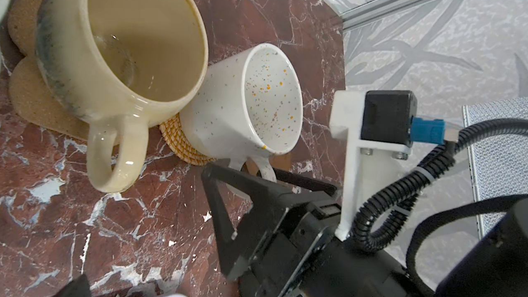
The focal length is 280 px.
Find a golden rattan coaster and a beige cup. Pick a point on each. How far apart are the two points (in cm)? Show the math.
Golden rattan coaster: pixel (177, 143), depth ≈ 28.1 cm
Beige cup: pixel (123, 35), depth ≈ 23.5 cm
Offset in the image plane ≈ 9.4 cm
Depth offset = 28.1 - 23.5 = 4.6 cm
Straight-line distance = √(offset in the image plane² + depth offset²) = √(9.4² + 4.6²) = 10.5 cm
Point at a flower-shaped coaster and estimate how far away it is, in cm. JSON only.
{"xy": [33, 95], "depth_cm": 19.5}
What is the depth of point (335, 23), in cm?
61.9
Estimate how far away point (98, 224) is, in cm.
22.4
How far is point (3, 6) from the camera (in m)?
0.102
